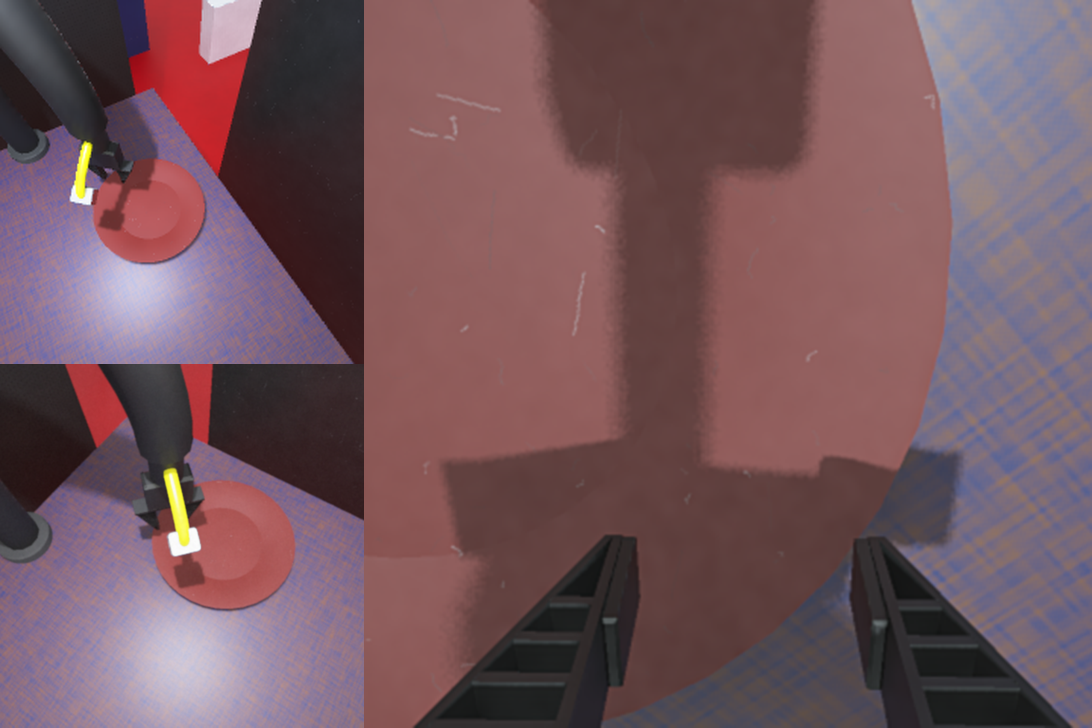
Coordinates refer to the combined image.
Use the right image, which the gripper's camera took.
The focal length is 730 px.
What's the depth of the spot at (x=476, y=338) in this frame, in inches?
5.8in
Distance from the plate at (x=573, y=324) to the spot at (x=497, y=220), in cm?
2.4cm
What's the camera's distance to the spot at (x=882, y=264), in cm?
12.9cm
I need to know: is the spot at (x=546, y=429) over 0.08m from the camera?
yes
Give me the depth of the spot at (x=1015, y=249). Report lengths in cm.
14.3cm
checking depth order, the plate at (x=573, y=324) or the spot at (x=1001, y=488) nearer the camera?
the plate at (x=573, y=324)
